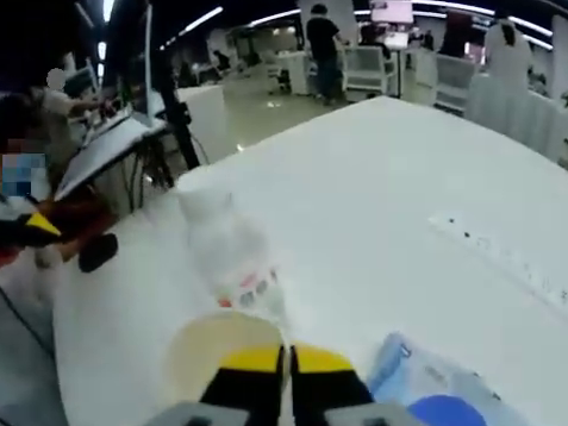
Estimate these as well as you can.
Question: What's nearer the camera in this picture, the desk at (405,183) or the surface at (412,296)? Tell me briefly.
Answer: That's the surface at (412,296).

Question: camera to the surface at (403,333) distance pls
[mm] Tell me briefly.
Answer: 209 millimetres or so.

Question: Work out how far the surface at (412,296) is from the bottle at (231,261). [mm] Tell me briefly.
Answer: My estimate is 204 millimetres.

